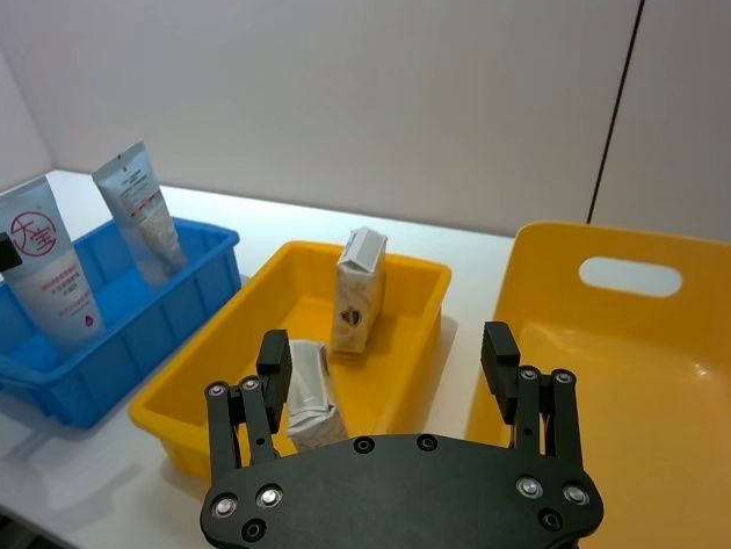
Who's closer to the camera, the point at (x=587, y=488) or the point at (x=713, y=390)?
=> the point at (x=587, y=488)
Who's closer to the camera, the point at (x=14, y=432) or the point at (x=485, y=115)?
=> the point at (x=14, y=432)
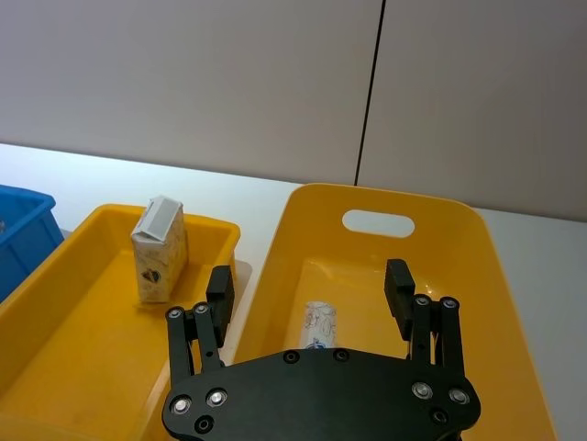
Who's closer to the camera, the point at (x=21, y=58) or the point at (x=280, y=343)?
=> the point at (x=280, y=343)
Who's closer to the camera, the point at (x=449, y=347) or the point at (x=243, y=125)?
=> the point at (x=449, y=347)
